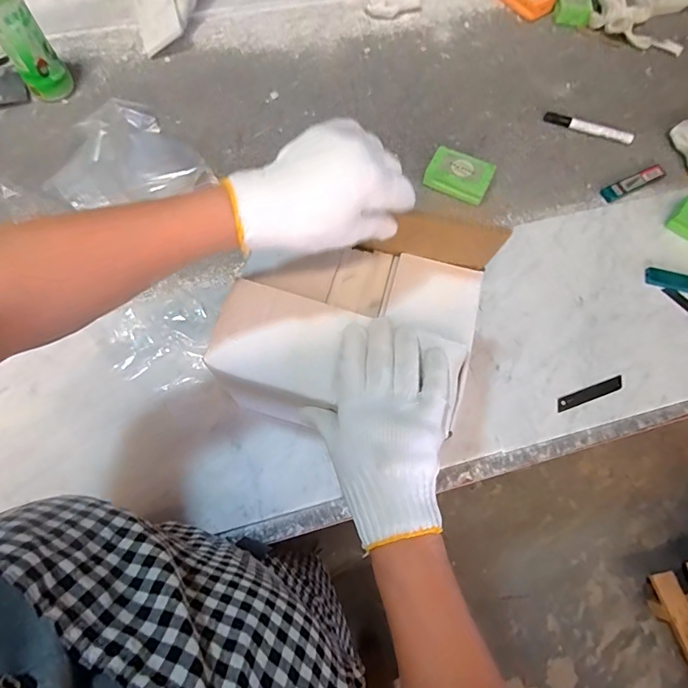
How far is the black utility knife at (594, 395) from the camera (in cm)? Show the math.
Opposite edges: (557, 406), (622, 381)
True size across the view ≈ 8.9 cm
Apparent size = √((622 - 557)² + (406 - 381)²) = 70 px
Focal length ≈ 440 px
Depth = focal length · true size / apparent size = 440 · 8.9 / 70 = 55.9 cm
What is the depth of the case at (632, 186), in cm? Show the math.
Opposite edges: (602, 197), (663, 170)
True size across the view ≈ 10.7 cm
Apparent size = √((663 - 602)² + (197 - 170)²) = 67 px
Depth = focal length · true size / apparent size = 440 · 10.7 / 67 = 70.3 cm
